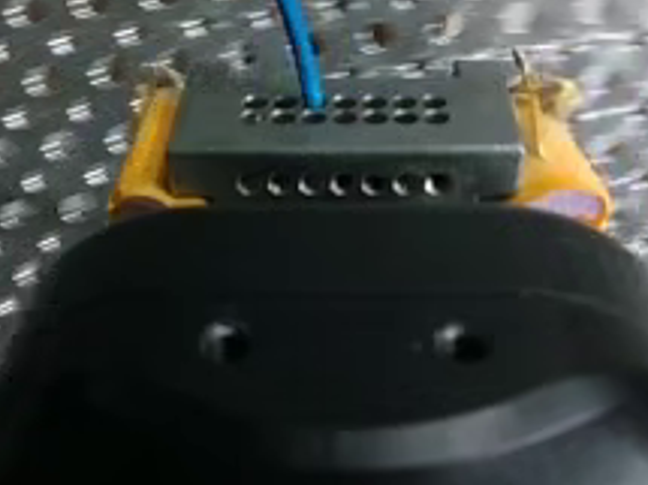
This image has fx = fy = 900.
Distance of pixel x=556, y=188 from camera < 0.073 meters? Format: JSON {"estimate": false}
Distance of pixel x=254, y=64 from camera < 0.12 meters? Format: JSON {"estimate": false}
Distance of pixel x=348, y=173 from camera < 0.075 meters? Format: JSON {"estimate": false}
Distance of pixel x=450, y=37 from camera < 0.51 meters? Format: JSON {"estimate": true}
Distance of pixel x=287, y=453 from camera < 0.043 meters? Format: JSON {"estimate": false}
Distance of pixel x=565, y=462 from camera < 0.04 meters? Format: JSON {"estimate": false}
Estimate how far from the lens pixel x=34, y=480 is. Report lengths in m. No need to be exact. Format: JSON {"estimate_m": 0.07}
